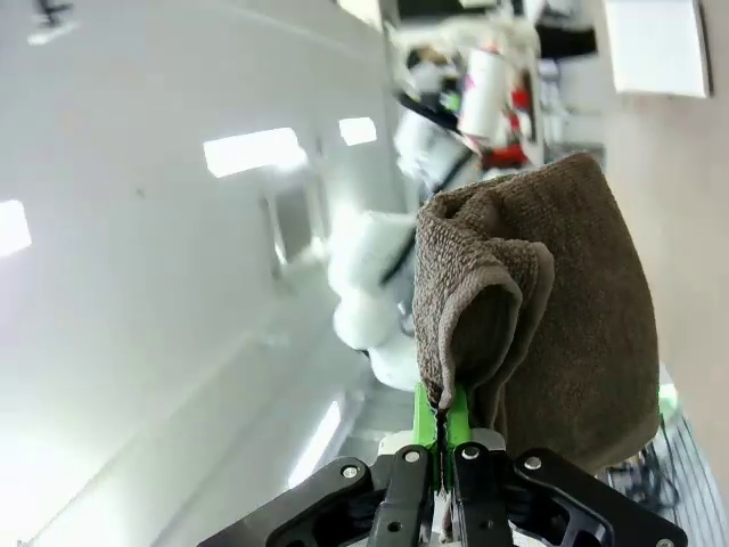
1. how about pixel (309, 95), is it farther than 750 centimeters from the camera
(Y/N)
N
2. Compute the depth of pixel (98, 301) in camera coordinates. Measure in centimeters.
roughly 152.8 centimeters
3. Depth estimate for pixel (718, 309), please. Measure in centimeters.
roughly 30.8 centimeters
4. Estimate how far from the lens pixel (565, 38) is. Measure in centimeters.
roughly 171.4 centimeters
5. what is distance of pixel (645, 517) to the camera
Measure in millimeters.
roughly 64 millimeters
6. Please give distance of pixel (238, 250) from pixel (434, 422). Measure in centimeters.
roughly 251.7 centimeters
